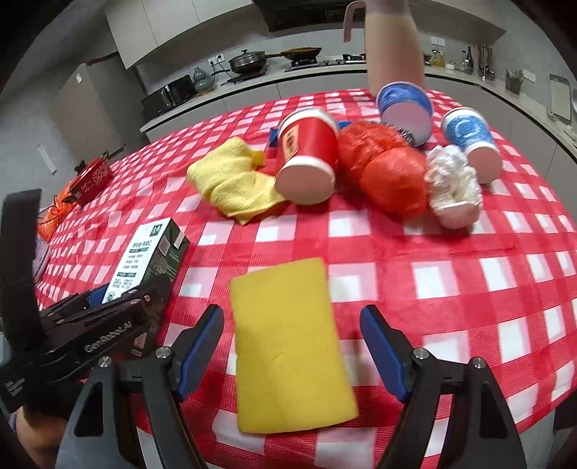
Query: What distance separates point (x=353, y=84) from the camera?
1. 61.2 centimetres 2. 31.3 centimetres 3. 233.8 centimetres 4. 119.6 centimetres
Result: 4
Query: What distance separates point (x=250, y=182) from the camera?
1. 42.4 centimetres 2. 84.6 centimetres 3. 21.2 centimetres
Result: 3
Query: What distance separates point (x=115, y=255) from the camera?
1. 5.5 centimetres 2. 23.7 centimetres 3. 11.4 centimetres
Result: 2
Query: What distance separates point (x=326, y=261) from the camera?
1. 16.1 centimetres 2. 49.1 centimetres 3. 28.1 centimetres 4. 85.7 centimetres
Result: 1
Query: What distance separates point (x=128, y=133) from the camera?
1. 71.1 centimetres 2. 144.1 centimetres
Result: 2
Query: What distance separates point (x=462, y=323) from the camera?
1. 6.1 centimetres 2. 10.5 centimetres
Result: 2
